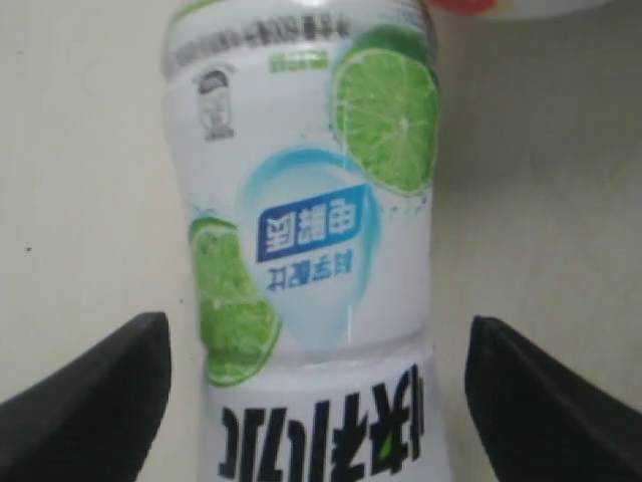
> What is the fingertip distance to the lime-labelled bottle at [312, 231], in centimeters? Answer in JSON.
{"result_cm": 3.6}
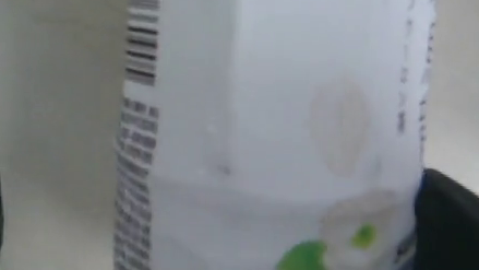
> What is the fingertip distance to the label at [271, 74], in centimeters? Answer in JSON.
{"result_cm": 4.7}
